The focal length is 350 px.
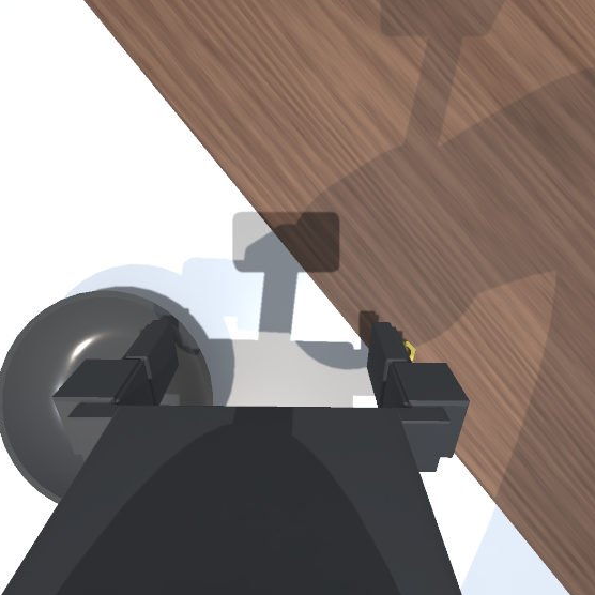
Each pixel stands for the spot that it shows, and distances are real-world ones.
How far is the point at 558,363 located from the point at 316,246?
0.430 feet

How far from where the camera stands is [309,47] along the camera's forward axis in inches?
7.08

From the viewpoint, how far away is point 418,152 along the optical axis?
17.6 centimetres

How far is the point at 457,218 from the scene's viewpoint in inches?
6.87

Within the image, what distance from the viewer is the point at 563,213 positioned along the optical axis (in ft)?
0.565

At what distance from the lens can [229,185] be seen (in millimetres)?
178

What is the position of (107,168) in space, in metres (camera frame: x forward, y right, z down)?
(0.181, -0.098, -0.066)

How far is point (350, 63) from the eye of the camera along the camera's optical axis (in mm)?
179

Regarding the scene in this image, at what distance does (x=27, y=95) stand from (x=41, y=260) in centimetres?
8.7

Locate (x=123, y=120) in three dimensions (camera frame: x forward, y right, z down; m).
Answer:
(0.181, -0.089, -0.091)

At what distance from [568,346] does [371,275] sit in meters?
0.101

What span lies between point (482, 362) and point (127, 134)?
0.697 ft

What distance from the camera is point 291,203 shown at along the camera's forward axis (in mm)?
178

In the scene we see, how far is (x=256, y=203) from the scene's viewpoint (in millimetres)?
179
